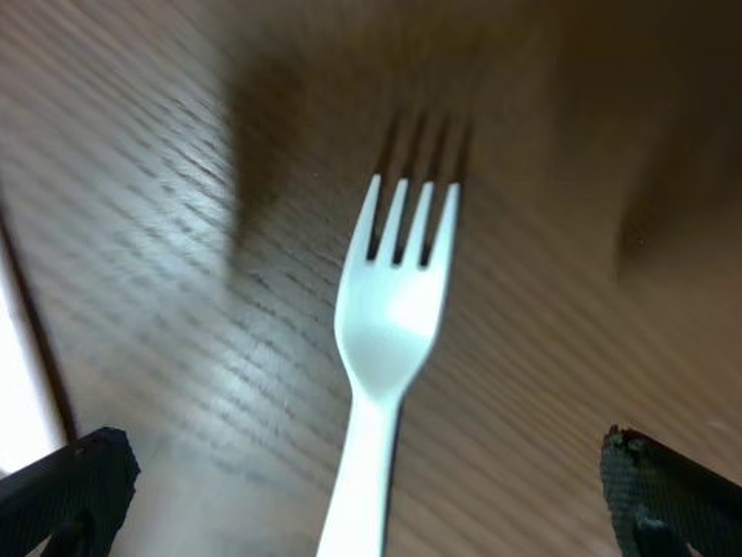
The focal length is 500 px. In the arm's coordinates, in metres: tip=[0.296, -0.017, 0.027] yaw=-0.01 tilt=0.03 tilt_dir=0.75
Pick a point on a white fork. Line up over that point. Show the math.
White fork: pixel (391, 294)
Where the gripper would land: (356, 357)
Offset right in the picture ≈ 0.008 m
Offset up in the picture ≈ 0.017 m
Picture right, in the arm's axes = (cos(yaw), sin(yaw)) = (cos(-0.01), sin(-0.01)) = (1.000, -0.010)
Picture up, in the arm's axes = (-sin(yaw), cos(yaw)) = (0.010, 1.000)
Move = offset right × picture right + offset up × picture up = 0.008 × (1.000, -0.010) + 0.017 × (0.010, 1.000) = (0.008, 0.017) m
Goal = tip + move = (0.296, -0.017) + (0.008, 0.017) = (0.304, 0.000) m
Length of the move = √(0.008² + 0.017²) = 0.019 m
Lined up already (within 0.02 m)? 0.019 < 0.02, so yes
